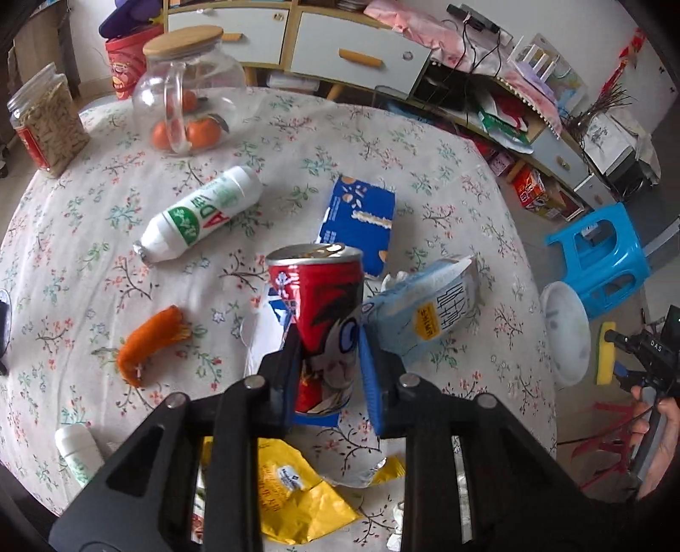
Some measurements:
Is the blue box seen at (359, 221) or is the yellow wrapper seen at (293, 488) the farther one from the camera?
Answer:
the blue box
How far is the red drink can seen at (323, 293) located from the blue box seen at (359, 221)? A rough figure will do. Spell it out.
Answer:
one hundred thirty-four millimetres
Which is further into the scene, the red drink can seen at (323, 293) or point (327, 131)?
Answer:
point (327, 131)
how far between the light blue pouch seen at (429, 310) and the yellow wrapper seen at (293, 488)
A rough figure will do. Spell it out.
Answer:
one hundred sixty-five millimetres
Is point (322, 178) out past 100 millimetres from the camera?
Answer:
yes
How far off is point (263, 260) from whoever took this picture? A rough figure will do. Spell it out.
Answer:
two hundred fourteen millimetres
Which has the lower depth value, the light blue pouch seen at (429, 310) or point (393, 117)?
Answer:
the light blue pouch seen at (429, 310)
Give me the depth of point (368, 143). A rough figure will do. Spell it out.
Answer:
three hundred eleven millimetres
